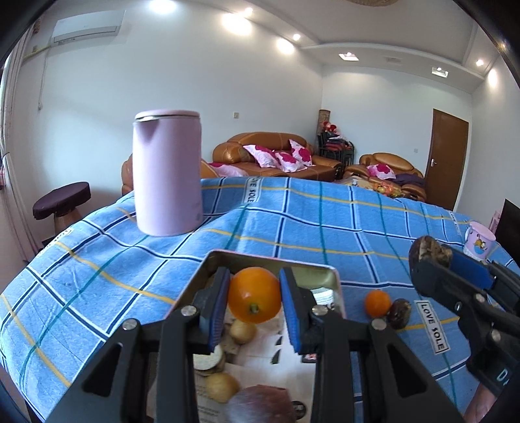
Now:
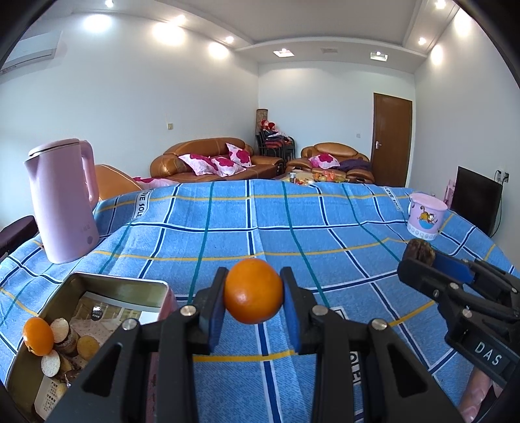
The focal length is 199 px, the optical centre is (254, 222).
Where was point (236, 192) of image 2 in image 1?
[342, 195]
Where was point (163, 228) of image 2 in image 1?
[283, 218]
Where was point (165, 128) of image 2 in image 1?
[230, 116]
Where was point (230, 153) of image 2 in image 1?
[292, 150]
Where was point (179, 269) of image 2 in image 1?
[309, 257]
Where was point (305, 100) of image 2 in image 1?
[367, 107]
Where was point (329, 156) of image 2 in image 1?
[386, 167]
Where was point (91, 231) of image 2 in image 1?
[200, 208]
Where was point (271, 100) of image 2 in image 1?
[334, 103]
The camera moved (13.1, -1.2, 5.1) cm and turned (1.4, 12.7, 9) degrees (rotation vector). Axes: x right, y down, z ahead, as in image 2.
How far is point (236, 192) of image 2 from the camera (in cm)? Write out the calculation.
In image 1: (342, 195)
Lens distortion: too large to triangulate
Estimated depth ≈ 40.8 cm
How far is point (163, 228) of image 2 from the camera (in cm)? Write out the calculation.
In image 1: (283, 218)
Lens distortion: too large to triangulate
Estimated depth ≈ 32.6 cm
